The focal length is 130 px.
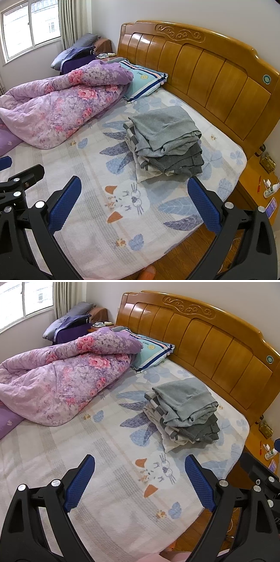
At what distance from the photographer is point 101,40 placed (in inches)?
73.56

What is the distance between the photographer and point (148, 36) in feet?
3.361

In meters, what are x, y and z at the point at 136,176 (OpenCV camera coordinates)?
(-0.015, 0.159, 0.568)

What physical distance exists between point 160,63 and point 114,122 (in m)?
0.711

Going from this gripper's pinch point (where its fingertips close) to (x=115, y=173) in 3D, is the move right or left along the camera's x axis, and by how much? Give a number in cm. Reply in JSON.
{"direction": "left", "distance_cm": 10.3}

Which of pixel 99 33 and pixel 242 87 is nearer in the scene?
pixel 242 87

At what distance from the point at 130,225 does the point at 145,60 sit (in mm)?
1340

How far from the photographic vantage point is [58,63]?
1.757m

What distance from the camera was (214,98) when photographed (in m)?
0.758

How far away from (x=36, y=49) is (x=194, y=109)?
3.307m

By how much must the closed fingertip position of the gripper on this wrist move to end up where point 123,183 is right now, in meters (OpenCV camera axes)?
(-0.062, 0.145, 0.413)

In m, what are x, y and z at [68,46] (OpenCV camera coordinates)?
(-1.610, -2.152, 2.160)

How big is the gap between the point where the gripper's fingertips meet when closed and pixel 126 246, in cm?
42.4

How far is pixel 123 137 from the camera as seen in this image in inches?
28.05

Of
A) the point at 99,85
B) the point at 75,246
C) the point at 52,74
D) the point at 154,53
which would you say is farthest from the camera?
the point at 52,74

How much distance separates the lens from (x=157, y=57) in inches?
40.68

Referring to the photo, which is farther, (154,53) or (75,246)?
(154,53)

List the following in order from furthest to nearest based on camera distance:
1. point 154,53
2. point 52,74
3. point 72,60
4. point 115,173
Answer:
point 52,74
point 72,60
point 154,53
point 115,173

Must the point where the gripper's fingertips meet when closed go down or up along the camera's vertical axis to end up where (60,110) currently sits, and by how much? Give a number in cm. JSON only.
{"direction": "up", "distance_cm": 21.4}

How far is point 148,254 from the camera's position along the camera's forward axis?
35.1 centimetres

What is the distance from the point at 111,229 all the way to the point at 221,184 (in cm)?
53.5

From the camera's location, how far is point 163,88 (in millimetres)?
1096

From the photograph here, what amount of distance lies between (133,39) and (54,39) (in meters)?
2.249

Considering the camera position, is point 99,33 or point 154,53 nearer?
point 154,53

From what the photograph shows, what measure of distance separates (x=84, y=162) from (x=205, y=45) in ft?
3.462

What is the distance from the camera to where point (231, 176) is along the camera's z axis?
1.849 feet

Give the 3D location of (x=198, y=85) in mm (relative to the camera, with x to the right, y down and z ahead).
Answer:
(418, -388, 828)
